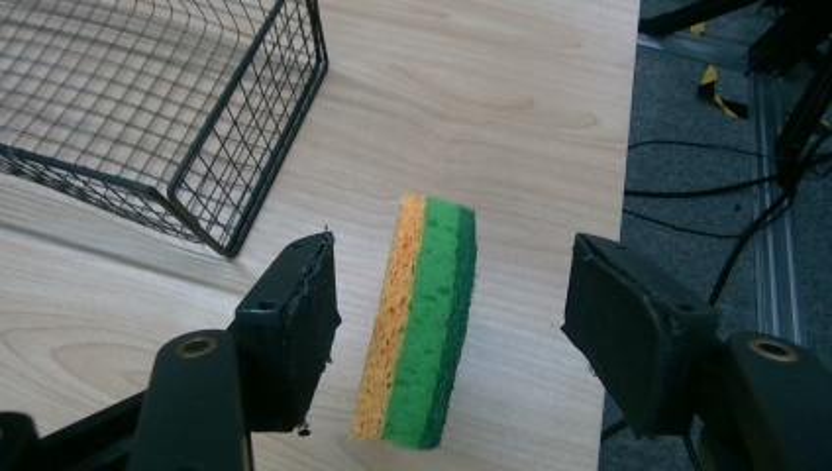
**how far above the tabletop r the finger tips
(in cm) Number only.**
11.4

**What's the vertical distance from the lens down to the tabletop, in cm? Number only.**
22.1

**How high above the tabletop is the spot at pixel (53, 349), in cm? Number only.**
0.0

